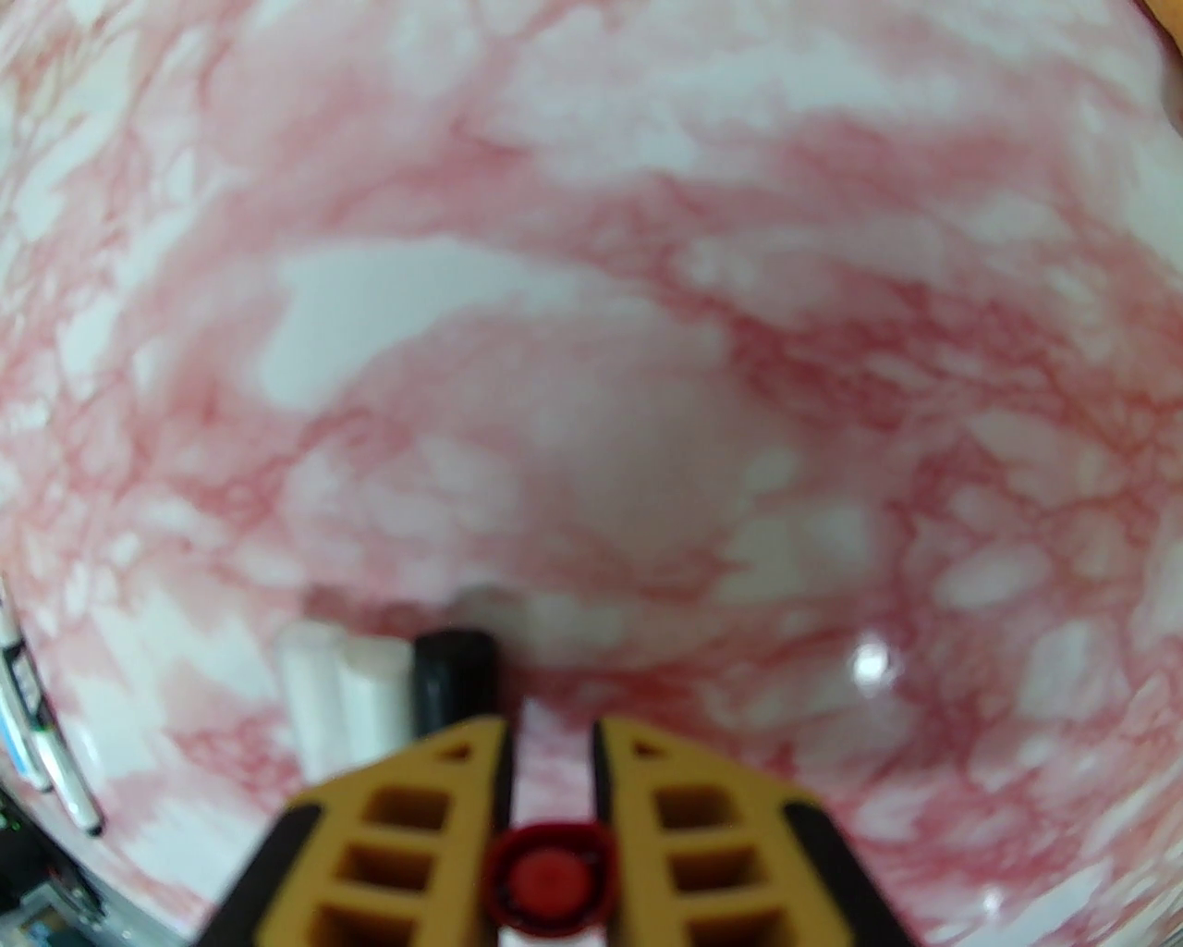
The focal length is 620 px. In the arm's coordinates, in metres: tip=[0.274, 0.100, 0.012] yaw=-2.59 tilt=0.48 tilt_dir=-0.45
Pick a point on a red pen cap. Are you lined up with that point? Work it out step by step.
Red pen cap: pixel (552, 874)
Spot straight below the gripper: (589, 714)
Gap right in the image ≈ 0.008 m (as if seen from straight overhead; perspective puts the point's pixel left of the landing spot)
Gap up in the image ≈ 0.005 m (as if seen from straight overhead; perspective puts the point's pixel below the landing spot)
Image right, in the arm's axes = (cos(yaw), sin(yaw)) = (cos(-2.59), sin(-2.59)) = (-0.852, -0.524)
Image up, in the arm's axes = (-sin(yaw), cos(yaw)) = (0.524, -0.852)
Move = gap right × image right + gap up × image up = 0.008 × (-0.852, -0.524) + 0.005 × (0.524, -0.852) = (-0.004, -0.008) m
New position = tip + move = (0.274, 0.100) + (-0.004, -0.008) = (0.270, 0.092) m
Length of the move = √((-0.004)² + (-0.008)²) = 0.009 m
Lined up (within 0.02 m)? 0.009 < 0.02, so yes
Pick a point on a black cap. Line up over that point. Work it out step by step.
Black cap: pixel (453, 670)
Spot straight below the gripper: (589, 714)
Gap right in the image ≈ -0.020 m
Gap up in the image ≈ 0.012 m
Image right, in the arm's axes = (cos(yaw), sin(yaw)) = (cos(-2.59), sin(-2.59)) = (-0.852, -0.524)
Image up, in the arm's axes = (-sin(yaw), cos(yaw)) = (0.524, -0.852)
Move = gap right × image right + gap up × image up = -0.020 × (-0.852, -0.524) + 0.012 × (0.524, -0.852) = (0.023, 0.000) m
New position = tip + move = (0.274, 0.100) + (0.023, 0.000) = (0.297, 0.100) m
Length of the move = √(0.023² + 0.000²) = 0.023 m
Already lined up (within 0.02 m)? 0.023 ≥ 0.02, so no
